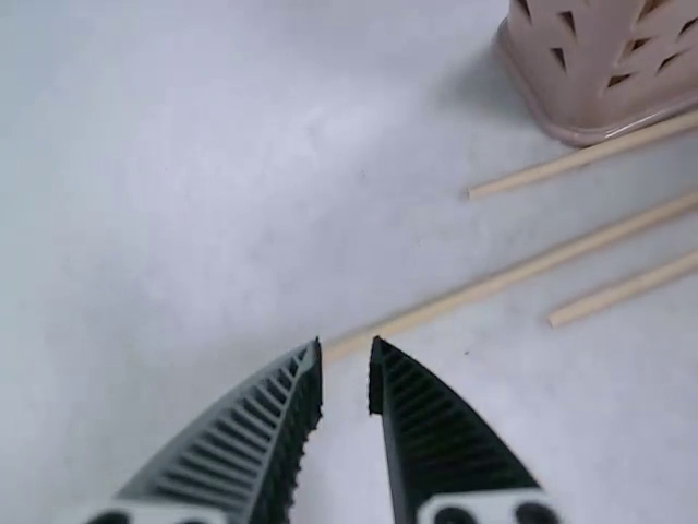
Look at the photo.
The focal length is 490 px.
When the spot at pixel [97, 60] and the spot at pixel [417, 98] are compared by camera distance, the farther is the spot at pixel [97, 60].
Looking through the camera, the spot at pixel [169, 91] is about 8.0 in away.
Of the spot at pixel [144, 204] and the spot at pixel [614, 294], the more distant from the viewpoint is the spot at pixel [144, 204].
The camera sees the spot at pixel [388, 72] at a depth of 7.4 in.
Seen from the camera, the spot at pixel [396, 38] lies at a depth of 7.5 in.
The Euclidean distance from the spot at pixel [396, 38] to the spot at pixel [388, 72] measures 0.6 in.
